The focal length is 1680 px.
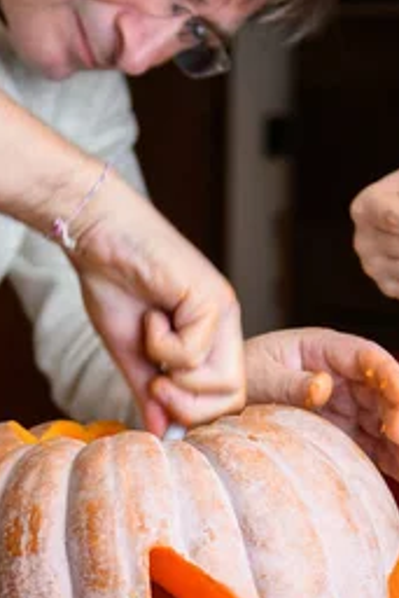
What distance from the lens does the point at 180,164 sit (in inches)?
127

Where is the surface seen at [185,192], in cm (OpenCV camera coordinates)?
(-3, -20, 323)

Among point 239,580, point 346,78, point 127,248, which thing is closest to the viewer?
point 239,580

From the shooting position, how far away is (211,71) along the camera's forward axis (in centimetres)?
157

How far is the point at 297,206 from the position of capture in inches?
117

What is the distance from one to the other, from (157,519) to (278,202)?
229cm

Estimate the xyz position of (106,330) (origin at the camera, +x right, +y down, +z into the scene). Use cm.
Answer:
(-7, 2, 126)

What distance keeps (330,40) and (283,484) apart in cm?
194

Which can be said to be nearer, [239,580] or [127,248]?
[239,580]

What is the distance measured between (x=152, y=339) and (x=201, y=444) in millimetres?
160

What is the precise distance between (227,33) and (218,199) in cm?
172

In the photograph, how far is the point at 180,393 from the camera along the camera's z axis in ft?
3.96

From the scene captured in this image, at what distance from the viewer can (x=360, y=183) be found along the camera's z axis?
2.86 m

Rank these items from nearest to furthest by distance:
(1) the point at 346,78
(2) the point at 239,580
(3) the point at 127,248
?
(2) the point at 239,580 < (3) the point at 127,248 < (1) the point at 346,78

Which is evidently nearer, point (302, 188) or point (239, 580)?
point (239, 580)

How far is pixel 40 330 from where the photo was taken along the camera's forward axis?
5.51 ft

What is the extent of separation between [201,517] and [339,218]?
1.93 m

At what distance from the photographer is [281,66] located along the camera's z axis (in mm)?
3173

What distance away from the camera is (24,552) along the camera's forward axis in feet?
3.25

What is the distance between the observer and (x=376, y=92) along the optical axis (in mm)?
2824

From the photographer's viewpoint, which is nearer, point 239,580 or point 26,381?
point 239,580

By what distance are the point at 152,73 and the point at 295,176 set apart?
0.42 meters

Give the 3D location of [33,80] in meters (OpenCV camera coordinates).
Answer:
(-0.16, -0.21, 1.60)
